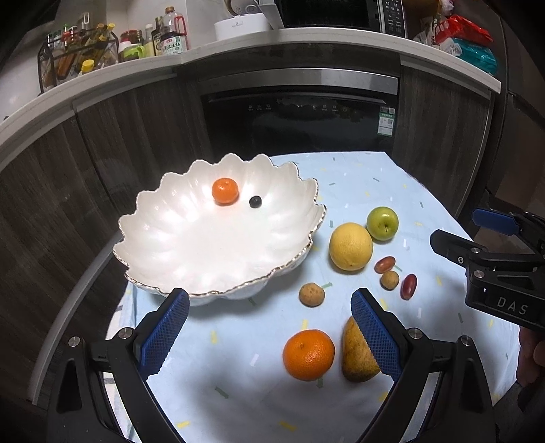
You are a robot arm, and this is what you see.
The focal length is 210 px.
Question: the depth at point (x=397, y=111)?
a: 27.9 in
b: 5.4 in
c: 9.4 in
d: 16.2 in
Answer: d: 16.2 in

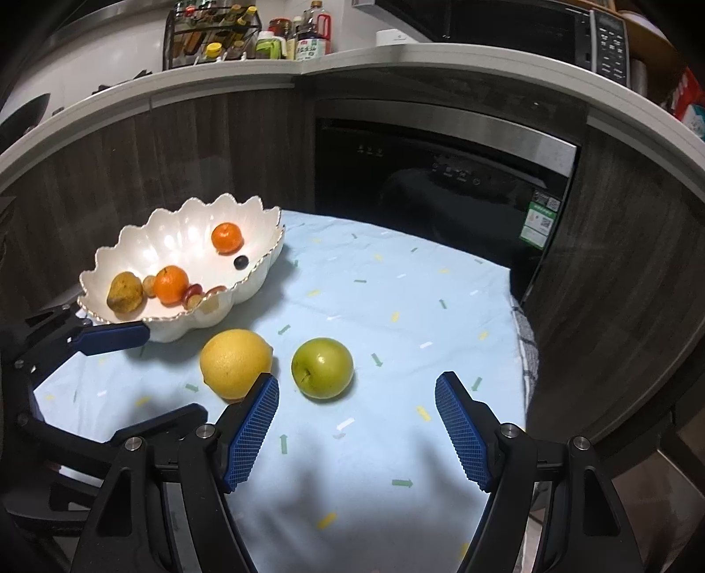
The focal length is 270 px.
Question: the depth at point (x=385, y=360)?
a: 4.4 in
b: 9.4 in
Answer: b: 9.4 in

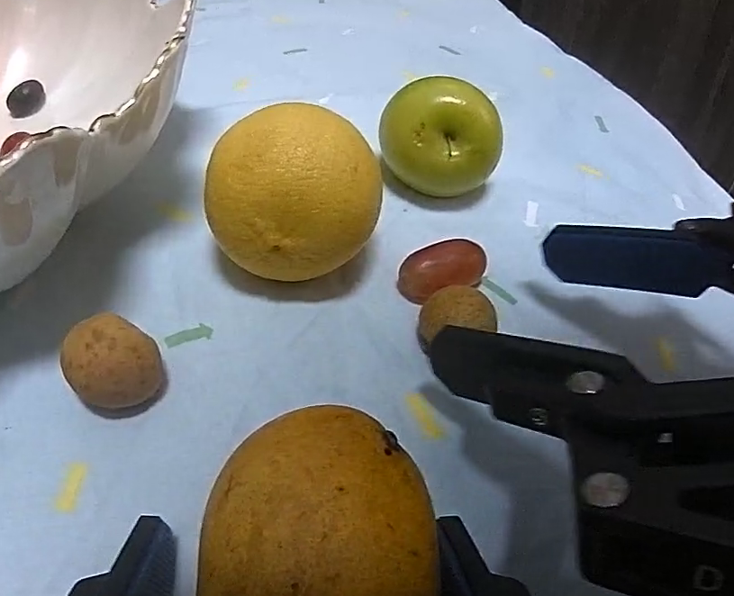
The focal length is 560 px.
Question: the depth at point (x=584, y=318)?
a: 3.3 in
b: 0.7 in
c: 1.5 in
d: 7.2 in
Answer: d: 7.2 in

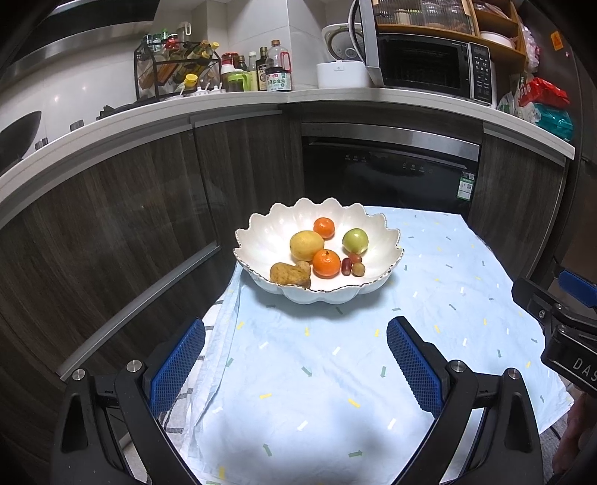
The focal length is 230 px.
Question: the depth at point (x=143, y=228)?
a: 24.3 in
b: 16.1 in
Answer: b: 16.1 in

